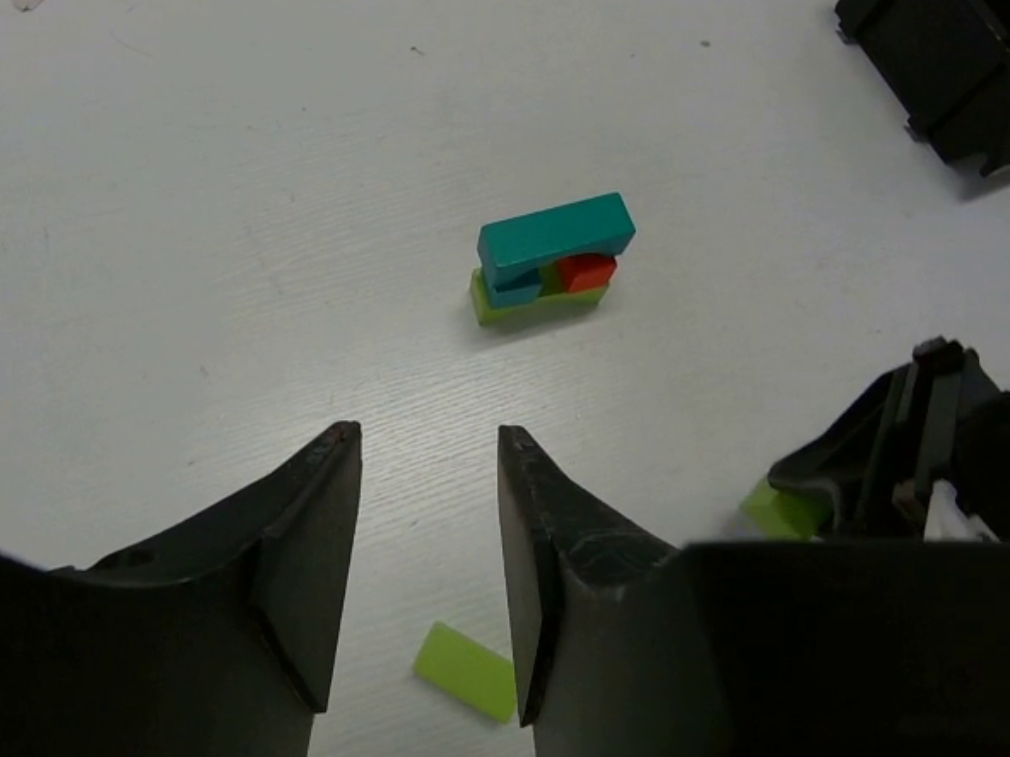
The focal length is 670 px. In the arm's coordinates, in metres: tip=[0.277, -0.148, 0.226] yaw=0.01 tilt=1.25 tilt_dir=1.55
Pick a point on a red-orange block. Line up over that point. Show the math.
Red-orange block: pixel (587, 272)
Spot straight below the gripper: (403, 544)
Offset right in the image ≈ 0.091 m
Offset up in the image ≈ 0.136 m
Image right, in the arm's axes = (cos(yaw), sin(yaw)) = (cos(0.01), sin(0.01)) = (1.000, 0.010)
Image up, in the arm's axes = (-sin(yaw), cos(yaw)) = (-0.010, 1.000)
Move = offset right × image right + offset up × image up = 0.091 × (1.000, 0.010) + 0.136 × (-0.010, 1.000) = (0.090, 0.137) m
New position = tip + move = (0.277, -0.148) + (0.090, 0.137) = (0.367, -0.011) m
Length of the move = √(0.090² + 0.137²) = 0.164 m
Lined up to begin with (within 0.02 m)? 0.164 ≥ 0.02, so no
